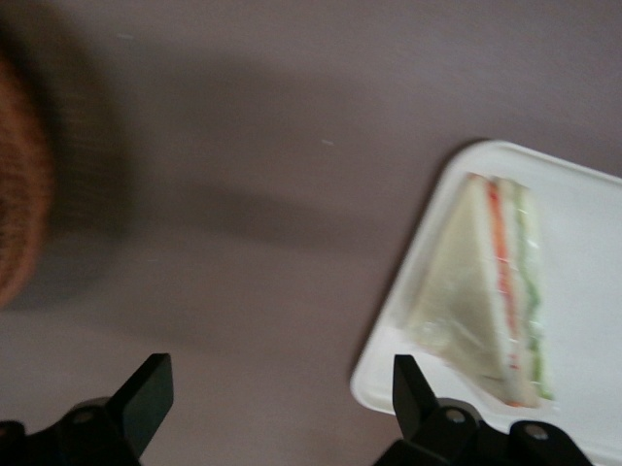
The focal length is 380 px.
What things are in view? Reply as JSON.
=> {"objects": ["wrapped sandwich", "white tray", "round reddish-brown woven object", "black gripper fingers", "table surface"]}
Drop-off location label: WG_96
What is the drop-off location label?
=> The drop-off location label is WG_96.
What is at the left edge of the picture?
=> It is part of a round, reddish-brown woven object.
Does reaching the tray at (583, 223) mean moving the hand left or right?
=> It's right for the tray at (583, 223).
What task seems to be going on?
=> The gripper seems to be moving food between a tray and another spot on the table.
How far forward along the tool axis does the sandwich at (496, 291) sit relative to the gripper's fingertips?
=> Approx. 0.121 m.
